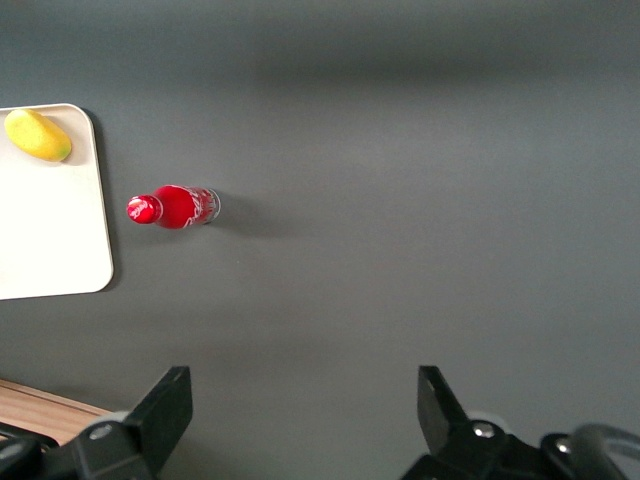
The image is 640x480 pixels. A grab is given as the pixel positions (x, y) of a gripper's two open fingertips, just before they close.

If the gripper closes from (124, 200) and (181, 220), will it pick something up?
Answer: Yes

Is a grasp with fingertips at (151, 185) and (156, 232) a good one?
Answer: Yes

